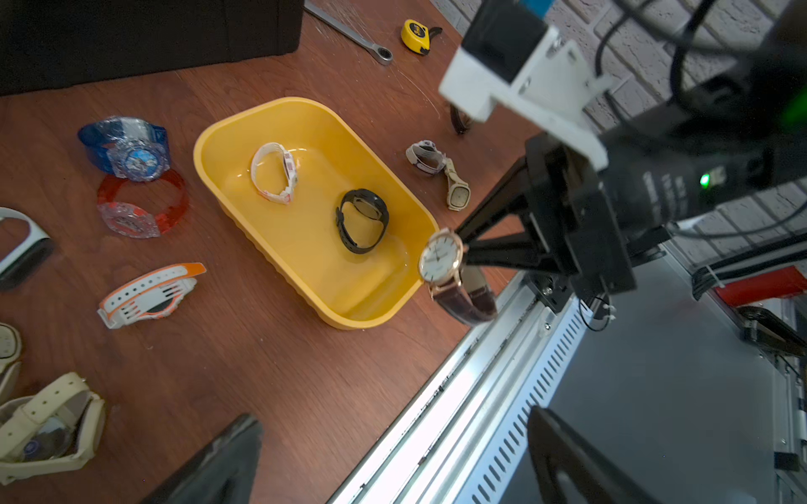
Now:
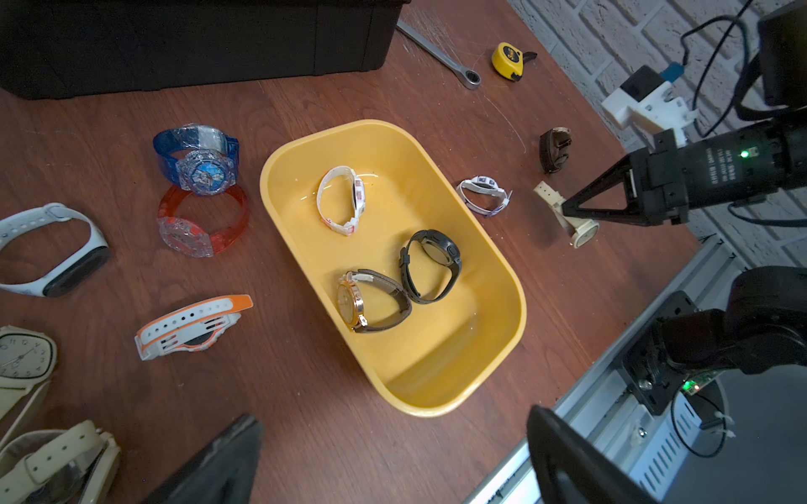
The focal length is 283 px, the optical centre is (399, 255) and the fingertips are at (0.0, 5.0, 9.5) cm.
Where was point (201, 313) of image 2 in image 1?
[158, 279]
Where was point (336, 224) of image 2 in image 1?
[273, 194]
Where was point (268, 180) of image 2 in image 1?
[202, 158]
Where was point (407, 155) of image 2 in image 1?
[330, 127]
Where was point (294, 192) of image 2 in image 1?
[228, 171]
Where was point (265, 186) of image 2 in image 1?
[199, 164]
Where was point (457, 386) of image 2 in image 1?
[392, 304]
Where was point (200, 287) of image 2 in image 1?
[152, 264]
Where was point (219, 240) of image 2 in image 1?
[163, 219]
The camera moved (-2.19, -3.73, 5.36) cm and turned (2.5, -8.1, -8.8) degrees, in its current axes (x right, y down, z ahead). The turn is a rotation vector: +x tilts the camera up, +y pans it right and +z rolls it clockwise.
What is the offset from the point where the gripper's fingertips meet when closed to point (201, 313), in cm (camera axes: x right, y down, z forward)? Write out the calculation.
In image 1: (158, 279)
Lens distortion: small
With the camera's turn undone = (158, 279) rotated by (-2.5, 8.1, 8.8) degrees = (218, 258)
Parallax in y = 258 − 313 = -55 px
Pixels from centre = 258 − 255 = 3 px
Depth = (focal length × move down − pixels from centre × move ahead) / parallax = (283 × (-3.73) − 3 × 5.36) / (-55) = (-1055.59 − 16.08) / (-55) = -1071.67 / (-55) = 19.5 cm
Right of the camera ≈ -13.6 cm
Down from the camera ≈ 3.8 cm
From the fingertips = (right, down, depth) − fingertips = (-13.6, 3.8, 19.5) − (0.0, 5.0, 9.5) = (-13.6, -1.2, 10.0) cm
Would the fingertips close on that exact spot? no
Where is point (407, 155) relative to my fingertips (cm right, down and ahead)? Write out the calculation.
In image 1: (330, 127)
Lens distortion: small, but non-square pixels can throw off triangulation
Estimated depth ≈ 30.2 cm
Right of the camera ≈ 0.9 cm
Down from the camera ≈ -10.0 cm
From the fingertips = (right, down, depth) − fingertips = (0.9, -10.0, 30.2) − (0.0, 5.0, 9.5) = (0.9, -15.0, 20.7) cm
Would the fingertips close on that exact spot? no
